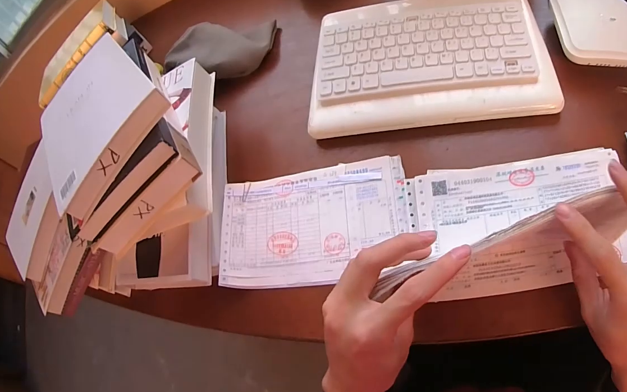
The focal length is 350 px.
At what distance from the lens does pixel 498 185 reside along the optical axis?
0.332 metres

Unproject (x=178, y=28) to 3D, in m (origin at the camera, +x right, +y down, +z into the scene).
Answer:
(-0.358, -0.394, 0.741)

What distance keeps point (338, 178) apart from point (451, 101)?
0.537 ft

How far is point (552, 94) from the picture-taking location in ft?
1.048

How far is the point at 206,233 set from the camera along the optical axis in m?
0.422

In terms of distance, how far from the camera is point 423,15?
1.293ft

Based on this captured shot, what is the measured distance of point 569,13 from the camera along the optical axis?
0.310 meters

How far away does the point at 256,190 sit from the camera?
1.511 feet

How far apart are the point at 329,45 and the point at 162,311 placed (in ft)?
1.547

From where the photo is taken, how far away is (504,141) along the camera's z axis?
349 millimetres

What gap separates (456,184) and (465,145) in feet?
0.174

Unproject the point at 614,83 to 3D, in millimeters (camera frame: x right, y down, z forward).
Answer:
(385, -144, 305)

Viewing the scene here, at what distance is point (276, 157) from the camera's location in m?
0.482

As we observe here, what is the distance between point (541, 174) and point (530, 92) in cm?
10.0

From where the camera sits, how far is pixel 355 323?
0.207 m

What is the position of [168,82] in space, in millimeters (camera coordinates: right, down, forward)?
(-212, -151, 440)

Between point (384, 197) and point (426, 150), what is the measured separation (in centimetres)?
7.4
